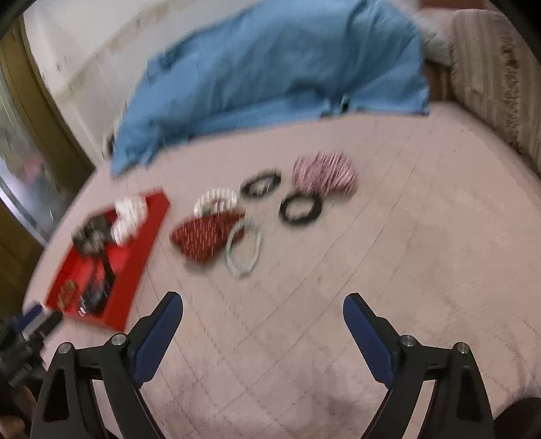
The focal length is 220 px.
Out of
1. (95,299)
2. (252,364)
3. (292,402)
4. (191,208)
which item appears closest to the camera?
(292,402)

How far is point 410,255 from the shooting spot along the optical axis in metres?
0.185

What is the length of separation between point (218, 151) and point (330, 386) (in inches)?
18.04

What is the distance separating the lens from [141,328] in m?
0.069

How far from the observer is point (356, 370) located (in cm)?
13.0

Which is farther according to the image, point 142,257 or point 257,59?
point 257,59

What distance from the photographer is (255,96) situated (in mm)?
484

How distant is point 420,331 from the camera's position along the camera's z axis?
0.133 meters

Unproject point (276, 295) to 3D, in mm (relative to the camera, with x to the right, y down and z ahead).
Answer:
(6, 72, 198)

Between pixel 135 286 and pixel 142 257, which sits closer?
pixel 135 286

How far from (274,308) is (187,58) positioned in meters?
0.783

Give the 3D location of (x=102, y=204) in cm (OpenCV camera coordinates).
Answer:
(-46.7, -4.9, 47.5)

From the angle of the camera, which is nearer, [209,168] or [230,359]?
[230,359]

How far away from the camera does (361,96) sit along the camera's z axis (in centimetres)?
44.8

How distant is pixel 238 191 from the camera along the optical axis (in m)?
0.329

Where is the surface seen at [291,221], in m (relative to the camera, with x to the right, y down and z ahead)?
(0.025, 0.002, 0.255)

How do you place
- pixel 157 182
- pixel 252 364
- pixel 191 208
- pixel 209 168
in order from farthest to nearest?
pixel 157 182
pixel 209 168
pixel 191 208
pixel 252 364

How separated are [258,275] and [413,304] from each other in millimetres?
156

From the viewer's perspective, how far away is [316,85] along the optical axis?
44.8 cm

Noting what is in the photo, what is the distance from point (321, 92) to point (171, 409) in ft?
2.097

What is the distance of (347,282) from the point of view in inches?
7.42

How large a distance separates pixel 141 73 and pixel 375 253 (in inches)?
43.58

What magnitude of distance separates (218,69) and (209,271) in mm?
495
